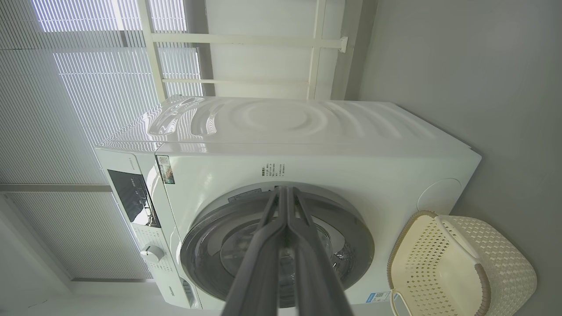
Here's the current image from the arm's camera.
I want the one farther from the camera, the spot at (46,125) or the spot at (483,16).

the spot at (46,125)

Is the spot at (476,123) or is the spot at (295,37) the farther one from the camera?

the spot at (295,37)

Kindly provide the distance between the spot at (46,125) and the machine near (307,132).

approx. 1722 mm

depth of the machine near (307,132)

approx. 489 mm

